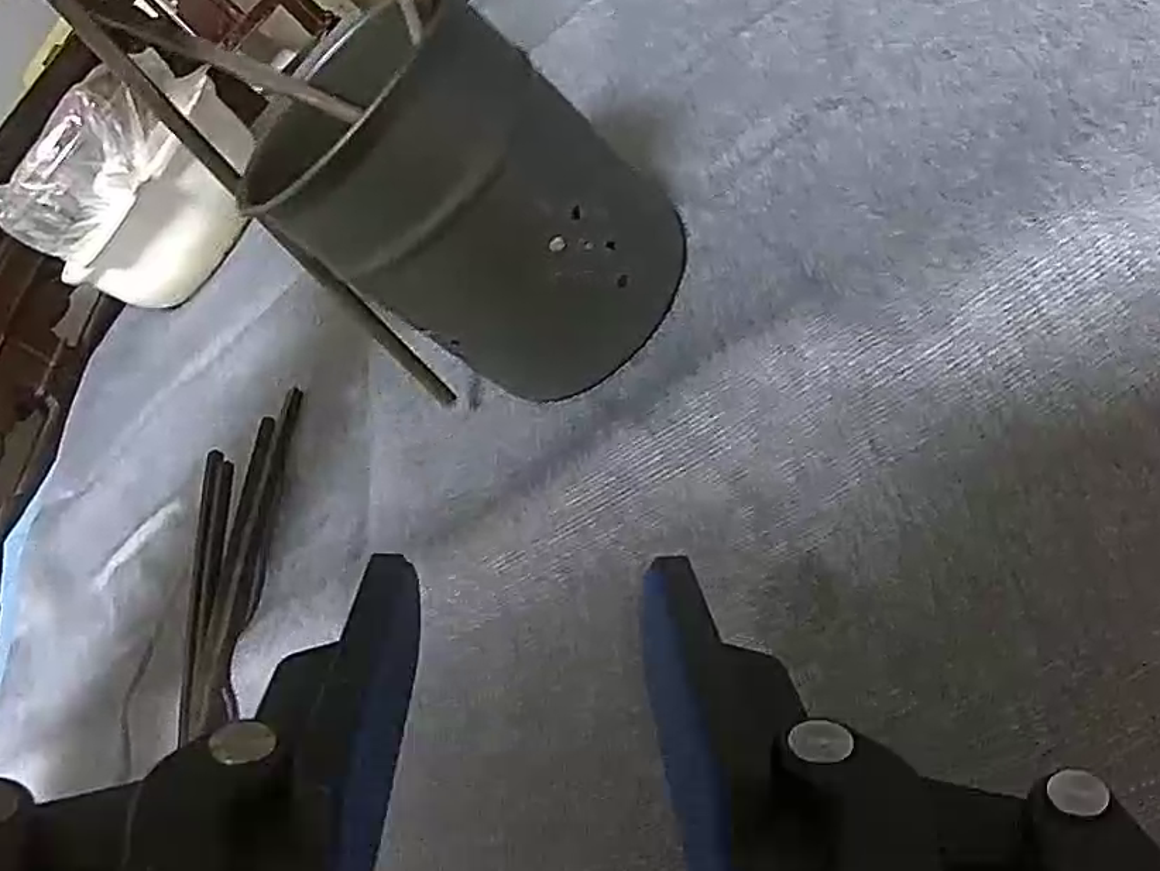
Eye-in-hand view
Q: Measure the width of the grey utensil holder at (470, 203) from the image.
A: Maybe 7.0 centimetres.
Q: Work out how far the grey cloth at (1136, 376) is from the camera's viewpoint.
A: 13.0 centimetres or so.
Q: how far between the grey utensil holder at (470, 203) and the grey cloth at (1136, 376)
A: Estimated: 14.7 centimetres.
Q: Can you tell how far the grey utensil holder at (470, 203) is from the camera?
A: Its depth is about 19.8 centimetres.
